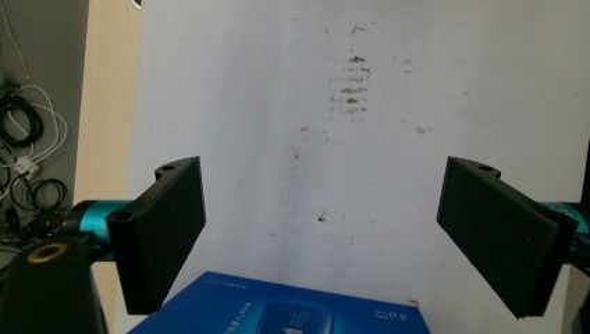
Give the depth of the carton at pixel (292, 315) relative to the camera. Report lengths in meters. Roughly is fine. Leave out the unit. 0.28
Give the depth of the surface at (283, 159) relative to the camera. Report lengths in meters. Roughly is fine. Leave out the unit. 0.34
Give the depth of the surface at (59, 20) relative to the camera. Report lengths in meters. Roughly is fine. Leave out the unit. 1.09
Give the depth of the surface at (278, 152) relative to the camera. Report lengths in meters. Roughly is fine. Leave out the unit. 0.34
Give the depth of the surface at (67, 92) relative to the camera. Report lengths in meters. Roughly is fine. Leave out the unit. 1.09
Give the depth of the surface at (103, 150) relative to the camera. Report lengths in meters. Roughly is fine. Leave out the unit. 0.38
